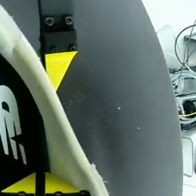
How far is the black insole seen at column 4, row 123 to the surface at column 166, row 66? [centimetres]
Around 18.5 centimetres, point to point.
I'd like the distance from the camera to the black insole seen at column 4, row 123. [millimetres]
Depth: 108 millimetres.
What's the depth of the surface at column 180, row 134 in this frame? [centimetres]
Approximately 20.5 centimetres.
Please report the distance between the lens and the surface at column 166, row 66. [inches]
Roughly 8.1 inches from the viewpoint.
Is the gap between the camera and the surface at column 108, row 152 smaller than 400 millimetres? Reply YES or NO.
YES
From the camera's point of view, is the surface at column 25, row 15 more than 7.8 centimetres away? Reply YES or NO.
YES
